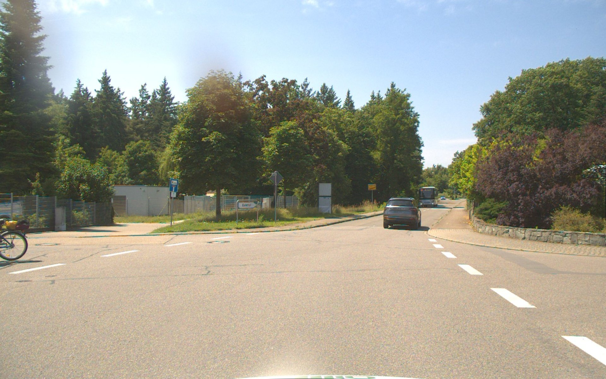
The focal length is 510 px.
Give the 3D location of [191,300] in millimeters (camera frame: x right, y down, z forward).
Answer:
(-1688, 1579, 7383)

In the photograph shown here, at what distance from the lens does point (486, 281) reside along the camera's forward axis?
906 cm

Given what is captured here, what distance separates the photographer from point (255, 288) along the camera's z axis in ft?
27.4

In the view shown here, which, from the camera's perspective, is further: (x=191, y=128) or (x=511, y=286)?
(x=191, y=128)

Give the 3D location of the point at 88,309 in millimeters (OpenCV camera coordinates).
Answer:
(-2930, 1563, 6812)

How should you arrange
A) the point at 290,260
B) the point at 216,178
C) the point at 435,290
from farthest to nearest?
the point at 216,178
the point at 290,260
the point at 435,290

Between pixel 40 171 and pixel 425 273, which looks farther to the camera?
pixel 40 171

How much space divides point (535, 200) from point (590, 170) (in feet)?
10.5

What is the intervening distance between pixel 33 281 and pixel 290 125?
30324mm

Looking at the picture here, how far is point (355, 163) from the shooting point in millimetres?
79166

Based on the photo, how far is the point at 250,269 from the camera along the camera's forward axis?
10.5m

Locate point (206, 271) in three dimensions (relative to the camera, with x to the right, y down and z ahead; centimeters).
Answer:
(-205, 164, 1032)

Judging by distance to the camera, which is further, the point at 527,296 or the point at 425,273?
the point at 425,273

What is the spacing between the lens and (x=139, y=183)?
75.2 metres

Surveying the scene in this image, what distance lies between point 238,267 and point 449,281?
4.30 metres

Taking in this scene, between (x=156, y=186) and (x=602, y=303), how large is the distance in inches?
2594

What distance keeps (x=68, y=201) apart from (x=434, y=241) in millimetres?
19904

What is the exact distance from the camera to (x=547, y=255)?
1362 cm

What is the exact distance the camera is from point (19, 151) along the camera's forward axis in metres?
27.3

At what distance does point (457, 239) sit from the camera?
1952 cm

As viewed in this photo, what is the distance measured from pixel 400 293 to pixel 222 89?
27546mm

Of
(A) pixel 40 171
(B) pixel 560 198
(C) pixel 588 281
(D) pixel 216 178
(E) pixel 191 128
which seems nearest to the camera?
(C) pixel 588 281

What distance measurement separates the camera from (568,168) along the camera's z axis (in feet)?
66.9
